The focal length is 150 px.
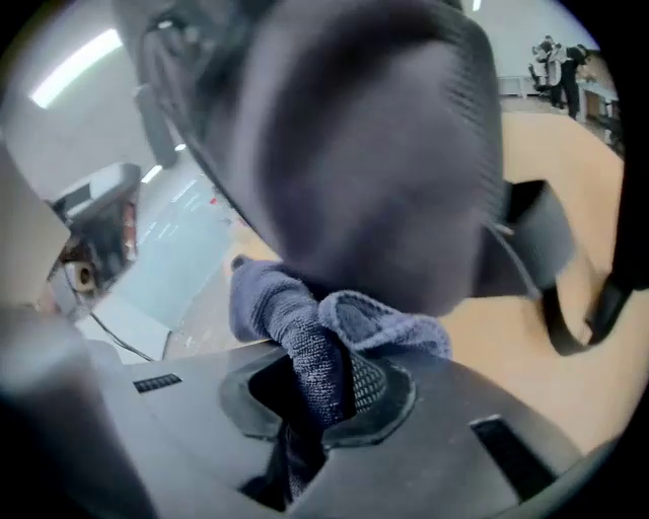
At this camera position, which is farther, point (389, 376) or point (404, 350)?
point (404, 350)

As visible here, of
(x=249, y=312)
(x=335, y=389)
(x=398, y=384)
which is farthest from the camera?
(x=249, y=312)

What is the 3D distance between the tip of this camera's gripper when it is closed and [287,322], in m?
0.032

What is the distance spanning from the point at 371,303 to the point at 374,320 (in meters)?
0.012

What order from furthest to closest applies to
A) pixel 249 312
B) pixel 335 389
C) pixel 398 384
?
pixel 249 312 → pixel 335 389 → pixel 398 384

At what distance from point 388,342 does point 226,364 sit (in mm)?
89

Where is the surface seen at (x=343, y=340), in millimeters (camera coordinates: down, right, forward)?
(47, 12, 81)

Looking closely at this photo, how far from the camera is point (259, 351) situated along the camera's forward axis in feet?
0.254

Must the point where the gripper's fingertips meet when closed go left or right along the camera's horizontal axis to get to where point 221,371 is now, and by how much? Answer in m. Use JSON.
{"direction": "left", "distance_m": 0.040}

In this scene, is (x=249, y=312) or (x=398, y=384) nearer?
(x=398, y=384)

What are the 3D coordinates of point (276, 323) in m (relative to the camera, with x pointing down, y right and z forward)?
(0.039, -0.027, 0.085)

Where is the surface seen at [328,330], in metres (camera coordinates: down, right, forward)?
(0.041, 0.003, 0.081)

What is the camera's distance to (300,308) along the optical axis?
8.6cm

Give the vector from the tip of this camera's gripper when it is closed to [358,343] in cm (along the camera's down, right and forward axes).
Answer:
(-0.4, 2.8, -2.6)

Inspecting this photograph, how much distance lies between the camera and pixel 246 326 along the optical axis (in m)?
0.099

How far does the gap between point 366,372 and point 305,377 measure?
0.033 m

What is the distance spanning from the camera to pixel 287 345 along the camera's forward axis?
0.253ft

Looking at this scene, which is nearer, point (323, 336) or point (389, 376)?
point (389, 376)

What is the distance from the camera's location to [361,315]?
92 millimetres

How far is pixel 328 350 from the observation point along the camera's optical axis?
7.6 cm

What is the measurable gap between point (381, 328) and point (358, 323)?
1.5 centimetres

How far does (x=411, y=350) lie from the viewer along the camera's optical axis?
7.5 centimetres

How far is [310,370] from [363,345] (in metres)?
0.032

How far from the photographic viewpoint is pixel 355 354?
0.251 ft

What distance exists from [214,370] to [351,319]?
7.9cm

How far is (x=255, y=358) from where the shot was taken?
70 millimetres
